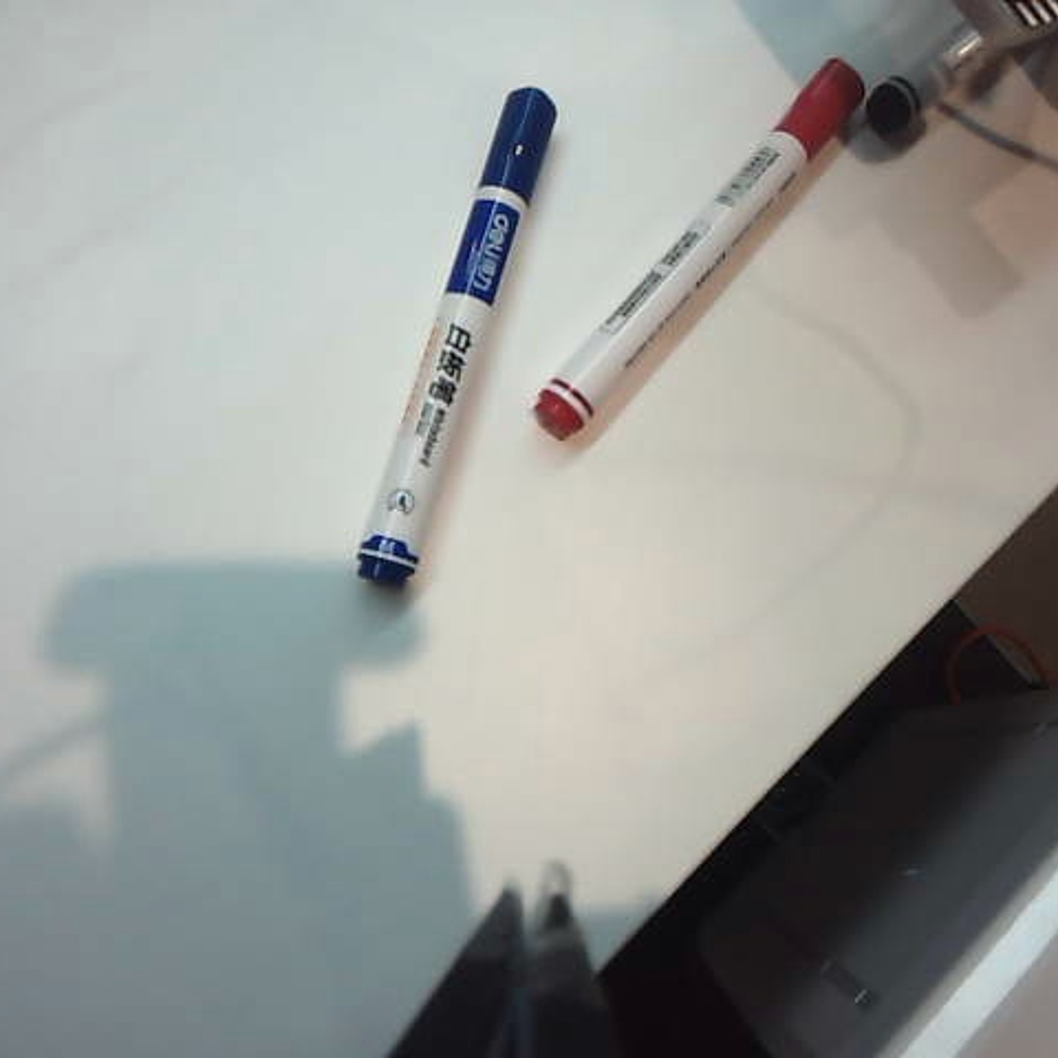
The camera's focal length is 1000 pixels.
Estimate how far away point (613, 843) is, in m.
0.269
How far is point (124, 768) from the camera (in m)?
0.249
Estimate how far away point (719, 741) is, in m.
0.278
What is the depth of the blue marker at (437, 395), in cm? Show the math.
Real size ≈ 14.3 cm
Edges: (381, 580), (531, 89)
Apparent size = √((531 − 381)² + (580 − 89)²) = 513 px
Distance = focal length × real size ÷ apparent size = 1000 × 14.3 ÷ 513 = 27.9 cm
